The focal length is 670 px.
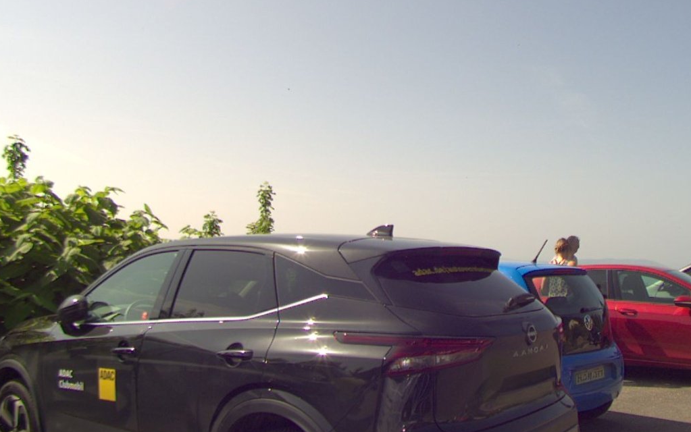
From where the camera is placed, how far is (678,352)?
7.85 m

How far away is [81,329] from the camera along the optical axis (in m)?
4.24

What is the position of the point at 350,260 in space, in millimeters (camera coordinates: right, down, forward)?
(25, 194, 3038)

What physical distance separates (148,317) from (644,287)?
7874 mm

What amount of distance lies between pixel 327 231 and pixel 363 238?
52 cm

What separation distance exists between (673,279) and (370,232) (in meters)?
6.18

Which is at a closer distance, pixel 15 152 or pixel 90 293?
pixel 90 293

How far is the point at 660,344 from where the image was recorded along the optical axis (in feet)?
26.1

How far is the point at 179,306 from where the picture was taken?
12.1 ft

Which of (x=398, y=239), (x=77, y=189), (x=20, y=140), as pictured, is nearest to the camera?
(x=398, y=239)

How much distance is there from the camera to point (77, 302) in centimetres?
422

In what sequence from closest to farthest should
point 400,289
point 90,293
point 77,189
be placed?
point 400,289, point 90,293, point 77,189

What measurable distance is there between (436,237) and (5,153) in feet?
35.5

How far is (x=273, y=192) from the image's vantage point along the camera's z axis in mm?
14963

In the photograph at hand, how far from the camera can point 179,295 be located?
376cm

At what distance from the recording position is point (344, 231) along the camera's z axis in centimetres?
394

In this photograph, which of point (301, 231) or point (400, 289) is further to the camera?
point (301, 231)

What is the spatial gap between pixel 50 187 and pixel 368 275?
5221mm

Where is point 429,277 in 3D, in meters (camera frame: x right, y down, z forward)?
(0.40, 0.29, 3.17)

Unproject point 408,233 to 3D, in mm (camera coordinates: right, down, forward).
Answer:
(353, 99, 3725)

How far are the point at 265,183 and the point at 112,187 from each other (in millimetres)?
7158

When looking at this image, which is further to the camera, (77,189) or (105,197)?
(105,197)

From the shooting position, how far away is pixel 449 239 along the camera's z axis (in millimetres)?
3387
